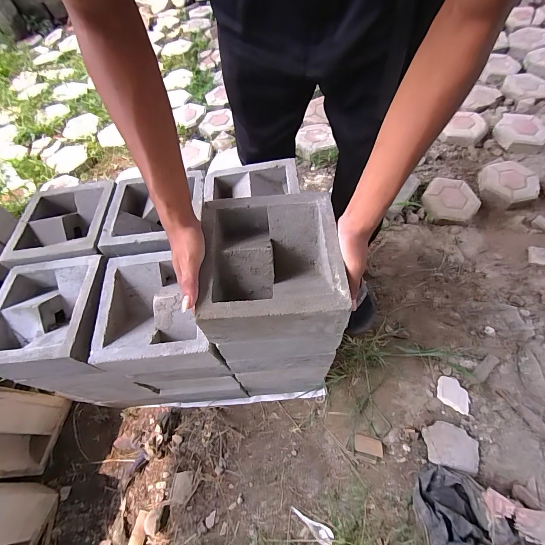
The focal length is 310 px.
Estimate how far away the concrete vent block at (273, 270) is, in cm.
48.0
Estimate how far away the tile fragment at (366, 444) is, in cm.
80.1
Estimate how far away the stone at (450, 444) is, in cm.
78.4
